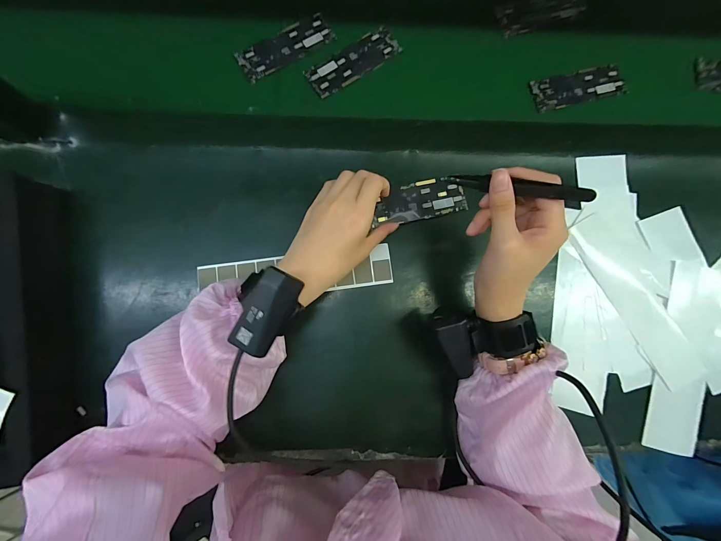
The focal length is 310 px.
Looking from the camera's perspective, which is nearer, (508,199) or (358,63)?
(508,199)

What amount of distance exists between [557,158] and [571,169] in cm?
2.4

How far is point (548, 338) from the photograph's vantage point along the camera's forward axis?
358 millimetres

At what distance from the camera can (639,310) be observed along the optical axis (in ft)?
1.178

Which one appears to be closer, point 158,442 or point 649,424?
point 158,442

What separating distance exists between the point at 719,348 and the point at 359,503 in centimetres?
43.9

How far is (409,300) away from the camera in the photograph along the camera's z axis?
36.0cm

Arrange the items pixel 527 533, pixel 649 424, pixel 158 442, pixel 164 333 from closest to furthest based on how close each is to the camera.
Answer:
pixel 527 533 → pixel 158 442 → pixel 164 333 → pixel 649 424

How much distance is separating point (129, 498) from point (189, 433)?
8.5cm

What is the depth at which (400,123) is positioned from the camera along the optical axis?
0.375m

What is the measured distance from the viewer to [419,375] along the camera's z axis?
0.350m

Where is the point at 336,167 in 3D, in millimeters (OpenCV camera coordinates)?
(-28, -121, 362)

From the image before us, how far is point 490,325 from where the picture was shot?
0.283m

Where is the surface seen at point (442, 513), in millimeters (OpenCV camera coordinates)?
(67, 198, 252)

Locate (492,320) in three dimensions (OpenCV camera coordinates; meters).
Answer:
(0.118, 0.044, 0.276)

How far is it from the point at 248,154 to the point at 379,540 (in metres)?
0.379

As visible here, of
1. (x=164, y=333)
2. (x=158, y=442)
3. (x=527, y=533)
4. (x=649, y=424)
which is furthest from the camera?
(x=649, y=424)

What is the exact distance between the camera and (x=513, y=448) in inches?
10.92

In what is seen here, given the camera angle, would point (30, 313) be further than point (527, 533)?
Yes

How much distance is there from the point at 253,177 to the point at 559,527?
0.441 meters

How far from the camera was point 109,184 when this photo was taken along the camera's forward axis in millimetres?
353

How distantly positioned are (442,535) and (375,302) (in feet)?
0.692

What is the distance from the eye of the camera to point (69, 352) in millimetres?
332
